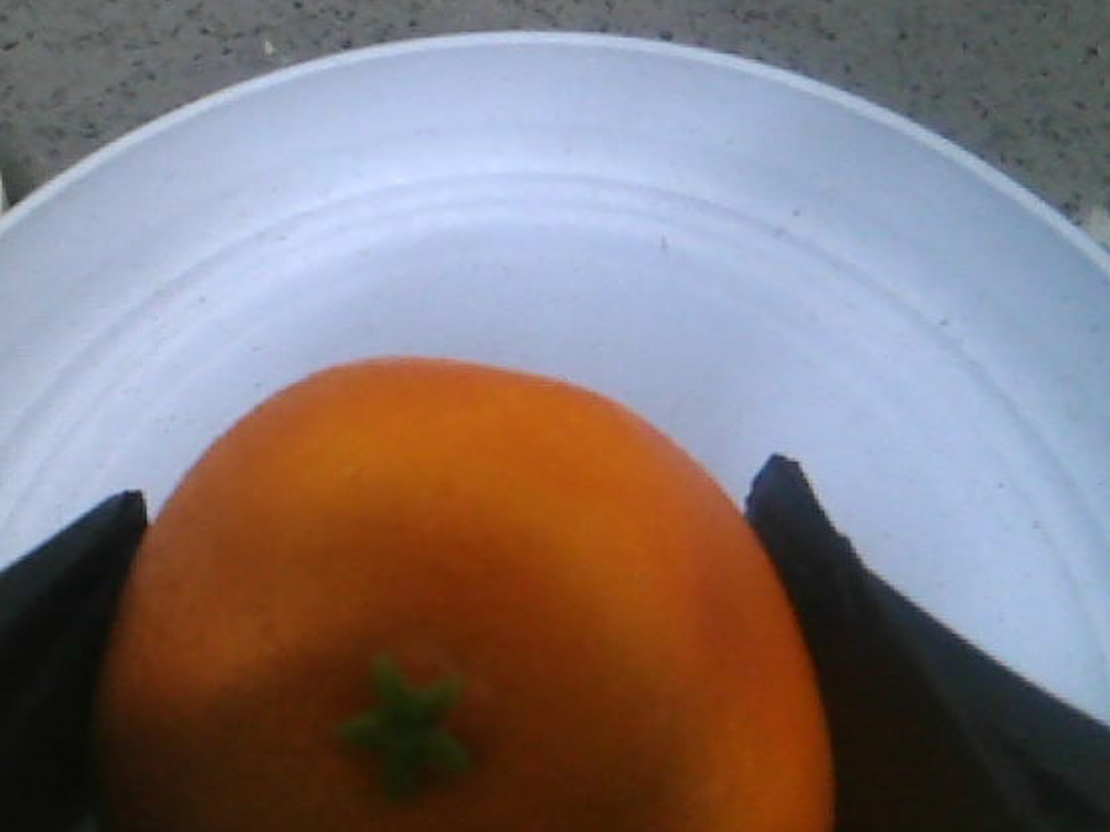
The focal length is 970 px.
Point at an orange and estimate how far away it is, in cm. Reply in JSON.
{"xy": [482, 533], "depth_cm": 8.2}
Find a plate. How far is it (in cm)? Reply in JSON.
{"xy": [702, 236], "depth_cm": 18.2}
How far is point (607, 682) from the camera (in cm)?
7.8
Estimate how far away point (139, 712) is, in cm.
8.2
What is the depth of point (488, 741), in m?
0.075
